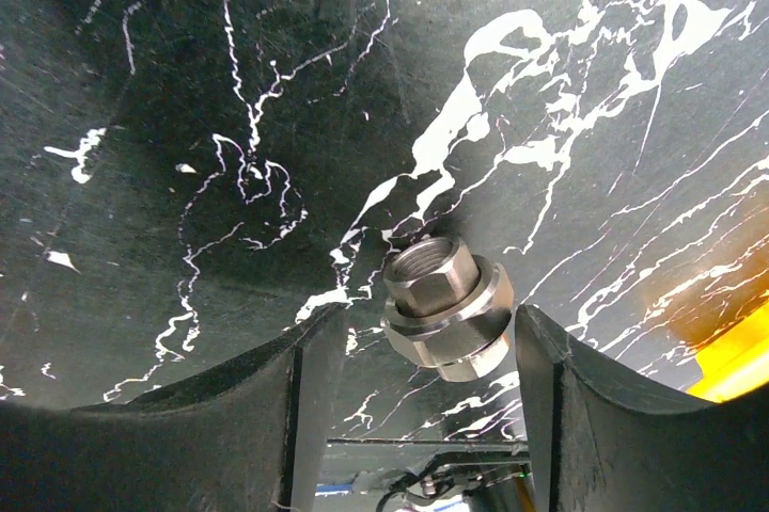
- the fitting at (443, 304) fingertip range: 0.015 m
